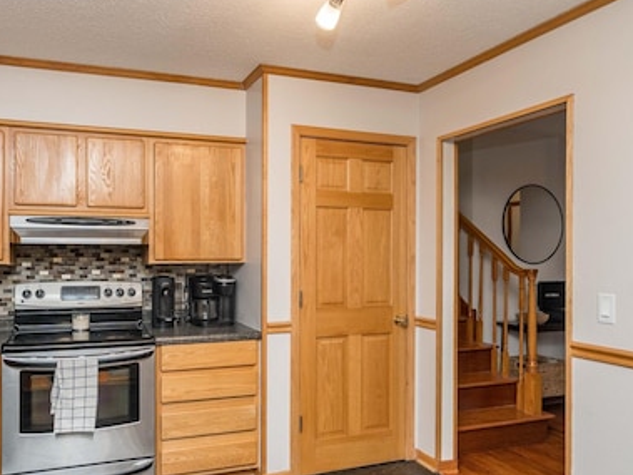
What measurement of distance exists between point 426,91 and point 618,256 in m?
1.68

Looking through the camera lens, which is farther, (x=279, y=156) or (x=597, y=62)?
(x=279, y=156)

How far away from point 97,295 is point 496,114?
99.0 inches

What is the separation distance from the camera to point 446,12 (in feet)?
8.28

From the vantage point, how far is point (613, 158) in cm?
237

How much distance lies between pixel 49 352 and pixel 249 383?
115 centimetres

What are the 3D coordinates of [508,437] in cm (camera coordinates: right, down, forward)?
(133, 142, 381)

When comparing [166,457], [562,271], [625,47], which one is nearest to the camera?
[625,47]

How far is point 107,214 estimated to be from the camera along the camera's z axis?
9.78ft

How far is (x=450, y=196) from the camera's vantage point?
344 cm

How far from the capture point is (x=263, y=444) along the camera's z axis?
3.03 meters

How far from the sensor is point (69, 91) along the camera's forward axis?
9.79 feet

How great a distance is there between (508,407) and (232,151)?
9.43 ft

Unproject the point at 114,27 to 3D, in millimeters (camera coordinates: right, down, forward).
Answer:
(-1027, -1059, 2503)

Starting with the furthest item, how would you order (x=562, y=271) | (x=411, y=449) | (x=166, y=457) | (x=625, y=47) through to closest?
1. (x=562, y=271)
2. (x=411, y=449)
3. (x=166, y=457)
4. (x=625, y=47)

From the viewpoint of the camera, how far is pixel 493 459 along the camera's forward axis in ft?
11.8

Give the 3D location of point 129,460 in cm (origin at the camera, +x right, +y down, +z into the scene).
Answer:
(-102, 122, 264)

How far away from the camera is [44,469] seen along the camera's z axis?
245cm

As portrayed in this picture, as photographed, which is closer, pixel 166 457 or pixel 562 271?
pixel 166 457

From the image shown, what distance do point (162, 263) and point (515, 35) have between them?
2.35 metres

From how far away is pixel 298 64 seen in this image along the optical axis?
3.10m

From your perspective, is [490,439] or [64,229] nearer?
[64,229]

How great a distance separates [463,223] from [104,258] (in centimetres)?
304
